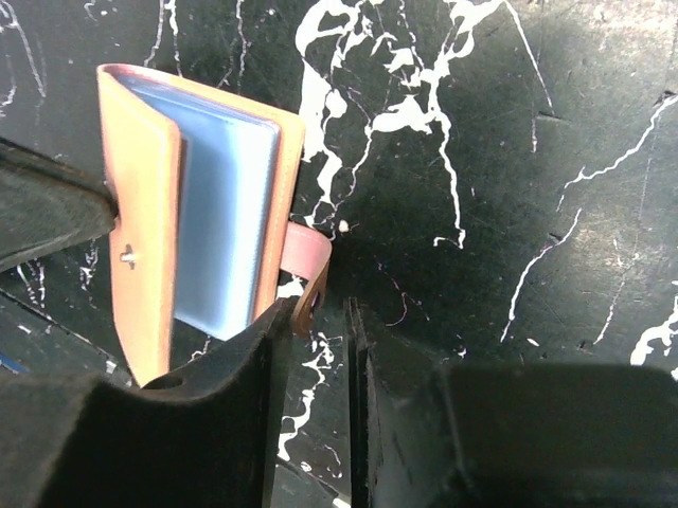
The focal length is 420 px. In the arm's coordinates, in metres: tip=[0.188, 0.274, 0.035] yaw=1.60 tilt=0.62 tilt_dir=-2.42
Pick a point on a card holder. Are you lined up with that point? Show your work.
Card holder: at (192, 221)
Spot straight below the gripper: (334, 286)
Gap right in the picture: about -0.050 m
Gap up in the picture: about 0.024 m
Picture right, in the arm's axes = (cos(yaw), sin(yaw)) = (cos(1.60), sin(1.60)) = (-0.029, 1.000)
Picture up, in the arm's axes = (-sin(yaw), cos(yaw)) = (-1.000, -0.029)
Move = gap right * picture right + gap up * picture up = -0.050 * (-0.029, 1.000) + 0.024 * (-1.000, -0.029) = (-0.023, -0.051) m
Target = tip + move = (0.188, 0.274) + (-0.023, -0.051) = (0.165, 0.223) m
Length of the move = sqrt((-0.023)^2 + (-0.051)^2) = 0.056 m
Lined up (within 0.02 m)? 0.056 >= 0.02, so no
